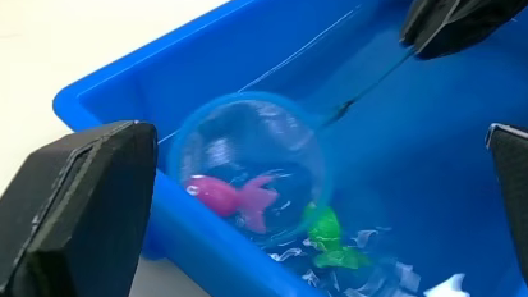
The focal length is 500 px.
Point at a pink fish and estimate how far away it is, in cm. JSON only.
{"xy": [226, 200], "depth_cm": 22.1}
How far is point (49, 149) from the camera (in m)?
0.074
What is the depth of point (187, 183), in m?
0.216
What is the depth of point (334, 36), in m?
0.312
